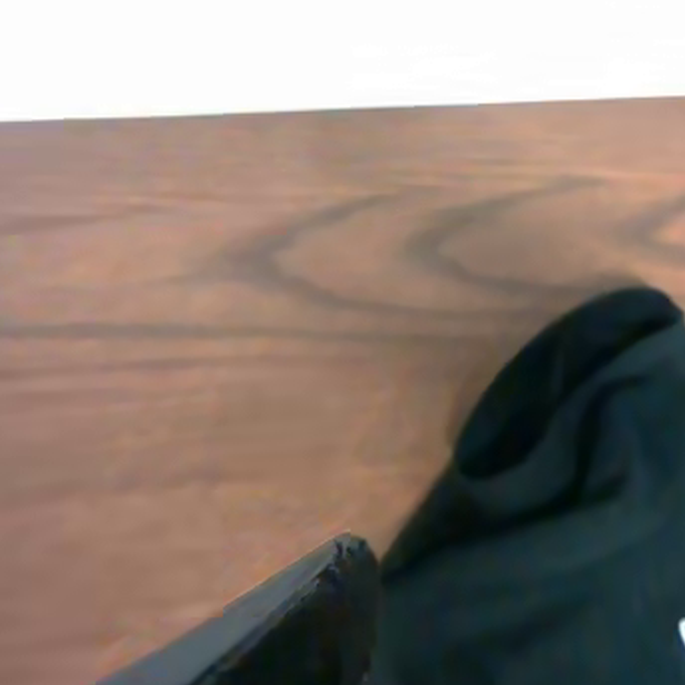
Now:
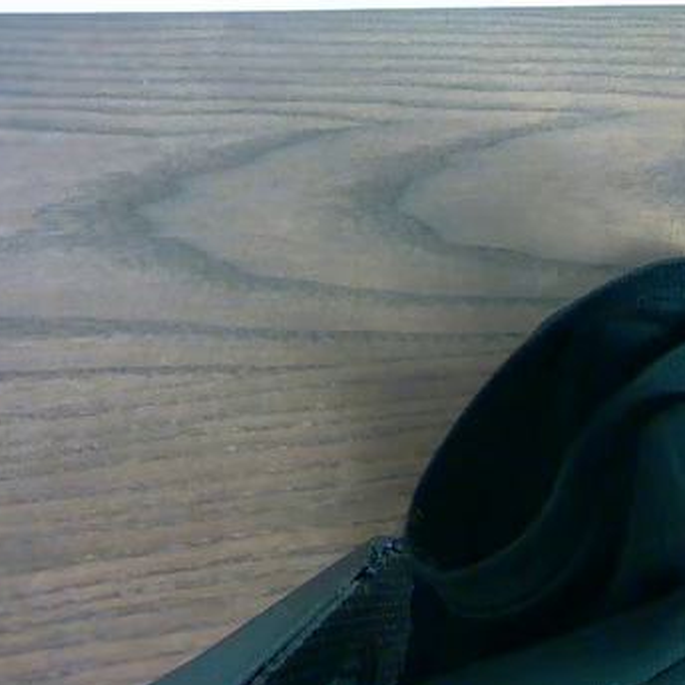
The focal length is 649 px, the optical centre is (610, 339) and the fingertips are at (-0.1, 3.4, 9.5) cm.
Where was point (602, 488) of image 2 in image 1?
[576, 437]
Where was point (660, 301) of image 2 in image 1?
[618, 317]
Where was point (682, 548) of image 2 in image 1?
[627, 476]
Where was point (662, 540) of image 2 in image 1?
[615, 471]
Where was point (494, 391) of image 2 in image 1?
[506, 375]
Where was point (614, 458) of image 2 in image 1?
[584, 418]
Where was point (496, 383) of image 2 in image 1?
[508, 370]
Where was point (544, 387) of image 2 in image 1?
[539, 370]
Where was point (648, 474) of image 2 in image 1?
[606, 429]
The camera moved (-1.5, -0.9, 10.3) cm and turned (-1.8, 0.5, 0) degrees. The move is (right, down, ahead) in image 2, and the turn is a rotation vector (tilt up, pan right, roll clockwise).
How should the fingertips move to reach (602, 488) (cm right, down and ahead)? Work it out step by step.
In image 1: (576, 437)
Lens distortion: small
With the camera's turn undone = (576, 437) rotated by (1.8, -0.5, 0) degrees = (570, 416)
Disparity in y = 416 - 488 = -72 px
Pixels from centre = 416 - 339 = 77 px
Depth = (focal length * move down - pixels from centre * move ahead) / disparity = (649 * (-0.9) - 77 * 10.3) / (-72) = (-584.1 - 793.1) / (-72) = -1377.2 / (-72) = 19.1 cm
Right of the camera = (x - centre x) * depth / focal length = (602 - 610) * 19.1 / 649 = -0.2 cm
Down from the camera = (y - centre y) * depth / focal length = (488 - 339) * 19.1 / 649 = 4.4 cm
Offset = (right, down, depth) - fingertips = (-0.2, 4.4, 19.1) - (-0.1, 3.4, 9.5) = (-0.1, 1.0, 9.6) cm
If I closed now, would that point be between the fingertips? no
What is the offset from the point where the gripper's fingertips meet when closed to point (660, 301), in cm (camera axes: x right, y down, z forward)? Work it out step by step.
In image 1: (618, 317)
Lens distortion: small
With the camera's turn undone = (618, 317) rotated by (1.8, -0.5, 0) degrees = (612, 297)
Disparity in x = 612 - 660 = -48 px
Pixels from centre = 612 - 610 = 2 px
Depth = (focal length * move right - pixels from centre * move ahead) / disparity = (649 * (-1.5) - 2 * 10.3) / (-48) = (-973.5 - 20.6) / (-48) = -994.1 / (-48) = 20.7 cm
Right of the camera = (x - centre x) * depth / focal length = (660 - 610) * 20.7 / 649 = 1.6 cm
Down from the camera = (y - centre y) * depth / focal length = (301 - 339) * 20.7 / 649 = -1.2 cm
Offset = (right, down, depth) - fingertips = (1.6, -1.2, 20.7) - (-0.1, 3.4, 9.5) = (1.7, -4.6, 11.2) cm
If I closed now, would that point be between the fingertips? no
